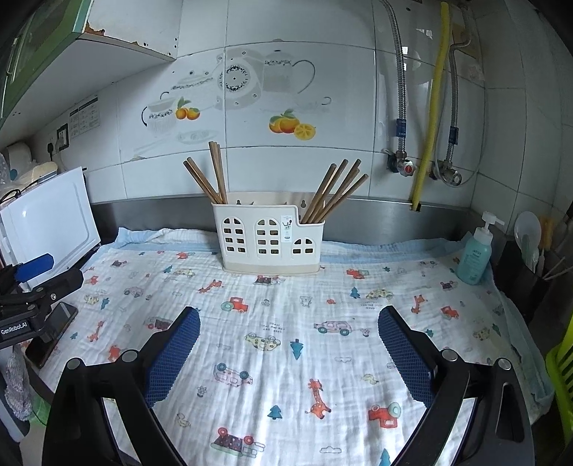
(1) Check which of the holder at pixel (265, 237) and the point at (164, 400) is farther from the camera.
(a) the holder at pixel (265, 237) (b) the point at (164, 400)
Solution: a
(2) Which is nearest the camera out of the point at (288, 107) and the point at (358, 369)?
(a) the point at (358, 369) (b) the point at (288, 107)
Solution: a
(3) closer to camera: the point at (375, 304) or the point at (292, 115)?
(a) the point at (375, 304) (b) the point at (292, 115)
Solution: a
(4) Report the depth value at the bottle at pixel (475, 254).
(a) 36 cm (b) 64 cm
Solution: a
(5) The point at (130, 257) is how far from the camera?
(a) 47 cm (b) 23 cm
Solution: a
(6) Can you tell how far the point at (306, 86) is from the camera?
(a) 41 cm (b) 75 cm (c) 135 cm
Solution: a
